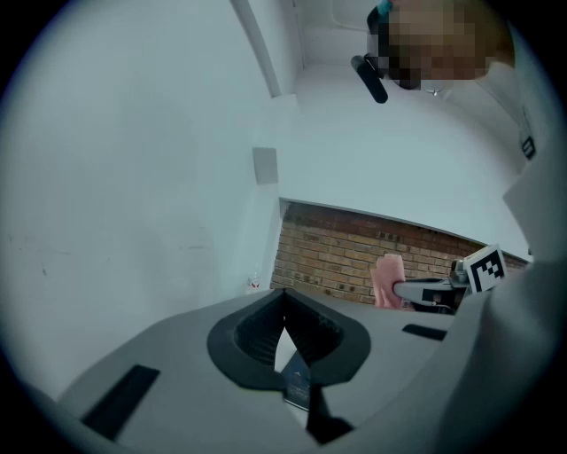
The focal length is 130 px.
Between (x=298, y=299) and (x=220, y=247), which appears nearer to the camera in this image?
(x=298, y=299)

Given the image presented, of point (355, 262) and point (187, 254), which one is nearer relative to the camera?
point (187, 254)

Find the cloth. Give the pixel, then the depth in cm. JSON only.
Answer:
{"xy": [387, 281], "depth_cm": 20.1}

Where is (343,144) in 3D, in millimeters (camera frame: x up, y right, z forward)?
(549, 416, 781)

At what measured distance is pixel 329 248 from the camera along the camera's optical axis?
2.996 ft

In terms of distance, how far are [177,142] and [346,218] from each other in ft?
3.304

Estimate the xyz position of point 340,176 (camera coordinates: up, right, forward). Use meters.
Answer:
(0.307, 0.367, 0.771)

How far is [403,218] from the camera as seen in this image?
0.657m

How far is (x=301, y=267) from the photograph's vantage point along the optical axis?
941 millimetres

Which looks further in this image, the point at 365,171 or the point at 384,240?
the point at 384,240

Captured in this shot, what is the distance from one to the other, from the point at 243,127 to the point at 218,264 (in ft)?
2.318

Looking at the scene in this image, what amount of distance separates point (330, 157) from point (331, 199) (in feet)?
0.962

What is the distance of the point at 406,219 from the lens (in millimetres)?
652

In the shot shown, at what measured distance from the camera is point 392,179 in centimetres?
68.7

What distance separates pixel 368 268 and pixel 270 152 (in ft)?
3.262

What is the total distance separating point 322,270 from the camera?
90.4cm

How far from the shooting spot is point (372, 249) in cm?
84.0

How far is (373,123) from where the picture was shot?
2.416 ft
